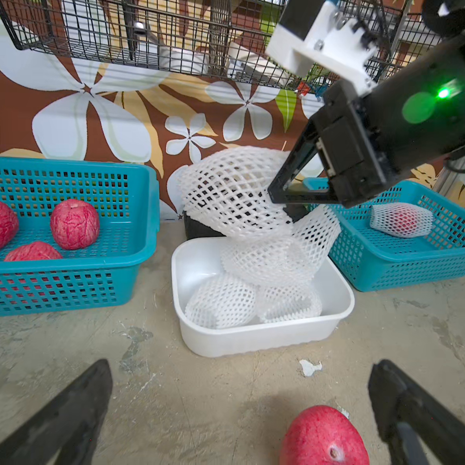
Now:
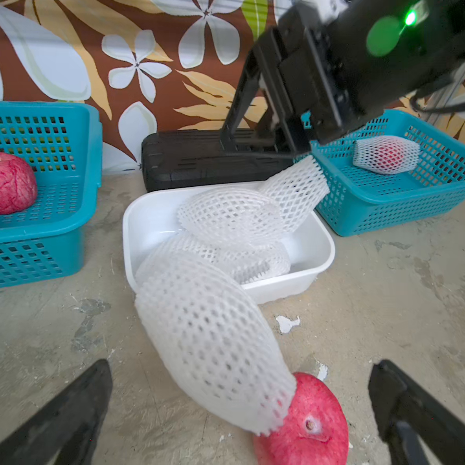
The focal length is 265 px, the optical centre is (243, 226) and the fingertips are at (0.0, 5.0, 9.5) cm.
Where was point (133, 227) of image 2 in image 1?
[179, 267]
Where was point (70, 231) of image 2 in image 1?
[135, 264]
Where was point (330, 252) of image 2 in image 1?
[350, 301]
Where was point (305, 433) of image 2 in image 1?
[329, 459]
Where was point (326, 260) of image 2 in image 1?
[347, 309]
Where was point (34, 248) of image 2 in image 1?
[103, 277]
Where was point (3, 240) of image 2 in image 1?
[84, 267]
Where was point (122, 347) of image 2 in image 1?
[162, 372]
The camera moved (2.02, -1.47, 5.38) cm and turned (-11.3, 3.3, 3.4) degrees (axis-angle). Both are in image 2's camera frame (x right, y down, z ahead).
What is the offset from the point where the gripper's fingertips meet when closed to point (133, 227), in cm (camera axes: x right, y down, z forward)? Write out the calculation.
In image 1: (179, 267)
Lens distortion: small
With the camera's turn undone = (179, 267) rotated by (11.3, -3.3, -3.4) degrees = (164, 219)
Parallax in x = 164 − 133 = 31 px
Pixels from centre = 164 − 243 = -79 px
Depth = (focal length × move right − pixels from centre × move ahead) / parallax = (265 × 2.02 − (-79) × 5.38) / 31 = (535.3 − (-425.02)) / 31 = 960.32 / 31 = 31.0 cm
Right of the camera = (x − centre x) × depth / focal length = (133 − 243) × 31.0 / 265 = -12.9 cm
Down from the camera = (y − centre y) × depth / focal length = (227 − 226) × 31.0 / 265 = 0.1 cm
From the fingertips = (right, down, depth) − fingertips = (-12.9, 0.1, 31.0) − (0.0, 5.0, 9.5) = (-12.9, -4.9, 21.5) cm
Between the fingers? no
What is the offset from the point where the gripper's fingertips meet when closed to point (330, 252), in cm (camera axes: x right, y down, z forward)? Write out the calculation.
In image 1: (350, 301)
Lens distortion: small, but non-square pixels can throw off triangulation
Depth by eye ≈ 31.9 cm
Right of the camera ≈ 10.5 cm
Down from the camera ≈ 2.9 cm
From the fingertips = (right, down, depth) − fingertips = (10.5, 2.9, 31.9) − (0.0, 5.0, 9.5) = (10.5, -2.1, 22.4) cm
Between the fingers? no
